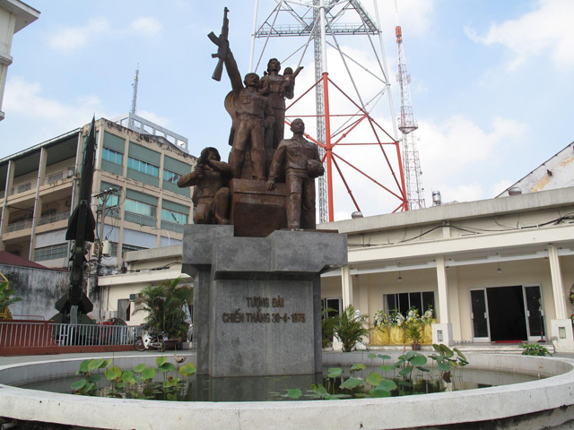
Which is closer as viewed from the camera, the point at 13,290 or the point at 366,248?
the point at 13,290

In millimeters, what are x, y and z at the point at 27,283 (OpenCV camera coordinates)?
(-13585, 3590, 26422)

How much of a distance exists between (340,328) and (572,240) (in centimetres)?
826

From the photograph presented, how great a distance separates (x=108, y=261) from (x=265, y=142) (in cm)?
2849

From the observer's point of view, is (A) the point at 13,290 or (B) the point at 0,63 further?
(B) the point at 0,63

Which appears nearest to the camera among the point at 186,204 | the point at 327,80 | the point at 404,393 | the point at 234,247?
the point at 404,393

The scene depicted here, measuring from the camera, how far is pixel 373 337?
64.2ft

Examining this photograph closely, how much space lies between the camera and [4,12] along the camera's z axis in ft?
90.7

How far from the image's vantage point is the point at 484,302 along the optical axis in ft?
62.2

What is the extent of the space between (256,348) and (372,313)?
16287mm

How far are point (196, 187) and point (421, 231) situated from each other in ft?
46.6

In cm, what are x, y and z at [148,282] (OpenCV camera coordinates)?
(-757, 370, 2759)

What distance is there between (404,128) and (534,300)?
93.7ft

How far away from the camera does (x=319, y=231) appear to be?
627 cm

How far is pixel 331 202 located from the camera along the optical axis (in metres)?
23.2

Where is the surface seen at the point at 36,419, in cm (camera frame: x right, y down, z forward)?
(-160, 131, 323)

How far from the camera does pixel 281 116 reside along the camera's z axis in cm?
806

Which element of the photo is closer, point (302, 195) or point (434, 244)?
point (302, 195)

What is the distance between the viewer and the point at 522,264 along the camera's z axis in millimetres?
18375

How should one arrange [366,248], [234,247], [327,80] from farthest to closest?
[327,80]
[366,248]
[234,247]

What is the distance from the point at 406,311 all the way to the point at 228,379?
16291 millimetres

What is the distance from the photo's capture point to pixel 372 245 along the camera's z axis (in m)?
20.7

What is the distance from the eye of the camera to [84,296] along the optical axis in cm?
1778
